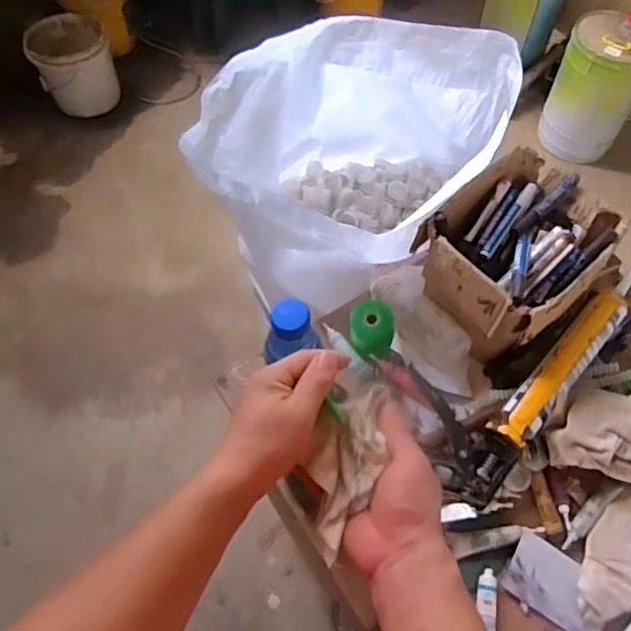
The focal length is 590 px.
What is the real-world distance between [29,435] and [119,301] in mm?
447

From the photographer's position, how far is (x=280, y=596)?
1.463 m

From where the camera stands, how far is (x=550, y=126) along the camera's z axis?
2.142m

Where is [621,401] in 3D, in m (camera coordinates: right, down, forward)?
(0.382, 0.106, 0.711)

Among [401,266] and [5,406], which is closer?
[401,266]

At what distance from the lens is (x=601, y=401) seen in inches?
28.09

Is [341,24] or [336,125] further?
[336,125]

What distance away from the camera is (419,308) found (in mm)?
786

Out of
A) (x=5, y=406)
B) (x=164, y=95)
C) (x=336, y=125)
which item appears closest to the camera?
(x=336, y=125)

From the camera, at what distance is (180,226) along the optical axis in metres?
2.009

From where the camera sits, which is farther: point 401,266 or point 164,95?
point 164,95

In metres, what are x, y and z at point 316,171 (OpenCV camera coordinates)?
(0.003, -0.276, 1.100)

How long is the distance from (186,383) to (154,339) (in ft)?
0.591

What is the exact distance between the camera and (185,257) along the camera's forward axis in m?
1.964

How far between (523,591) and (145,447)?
116.3 centimetres

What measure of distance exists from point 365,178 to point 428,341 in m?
0.459

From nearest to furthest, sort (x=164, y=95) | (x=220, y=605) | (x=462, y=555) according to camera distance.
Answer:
1. (x=462, y=555)
2. (x=220, y=605)
3. (x=164, y=95)

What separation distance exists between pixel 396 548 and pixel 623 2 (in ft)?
7.355

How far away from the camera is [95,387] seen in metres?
1.742

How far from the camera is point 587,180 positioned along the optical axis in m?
1.954

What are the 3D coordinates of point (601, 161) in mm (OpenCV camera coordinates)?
(1128, -608, 2179)

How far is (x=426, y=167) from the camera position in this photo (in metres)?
1.111

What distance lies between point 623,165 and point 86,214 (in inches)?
79.15
